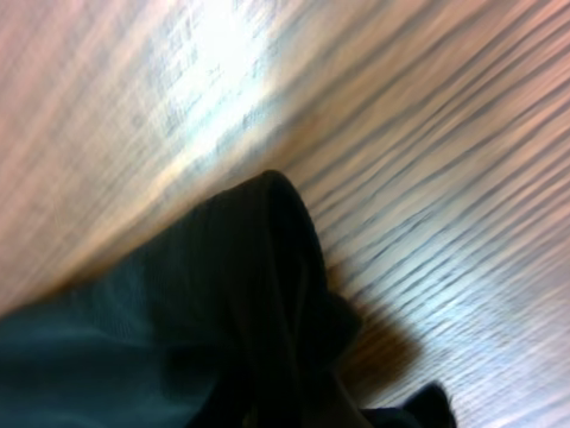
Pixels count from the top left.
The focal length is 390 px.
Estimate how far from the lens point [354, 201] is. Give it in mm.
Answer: 130 millimetres
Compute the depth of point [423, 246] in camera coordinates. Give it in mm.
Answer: 134 millimetres
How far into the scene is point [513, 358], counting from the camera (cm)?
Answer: 14.8 centimetres
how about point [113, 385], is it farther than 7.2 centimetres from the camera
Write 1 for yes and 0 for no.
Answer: 1
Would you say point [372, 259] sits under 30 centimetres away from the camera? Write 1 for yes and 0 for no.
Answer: 1
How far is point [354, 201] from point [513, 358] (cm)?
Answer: 8.9 centimetres
